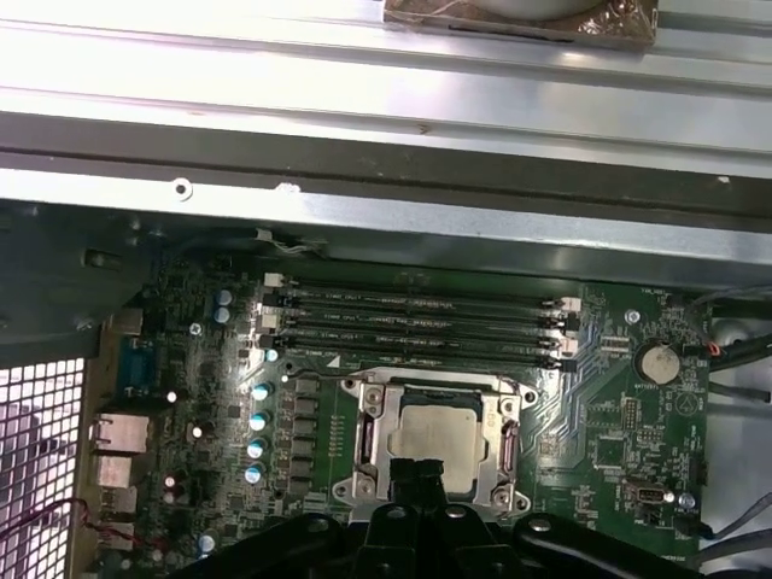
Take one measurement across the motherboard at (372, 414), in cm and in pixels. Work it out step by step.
True span ≈ 30.2 cm
Endpoints: (101, 414), (705, 414)
Span in the image = 705 − 101 = 604 px
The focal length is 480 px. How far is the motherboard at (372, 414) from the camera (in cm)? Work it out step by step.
Depth = focal length × true span / span in the image = 480 × 30.2 / 604 = 24.0 cm
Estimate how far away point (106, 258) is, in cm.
17.0
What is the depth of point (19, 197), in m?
0.102
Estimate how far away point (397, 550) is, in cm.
9.6
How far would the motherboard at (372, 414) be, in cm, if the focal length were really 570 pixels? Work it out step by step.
Depth = focal length × true span / span in the image = 570 × 30.2 / 604 = 28.5 cm
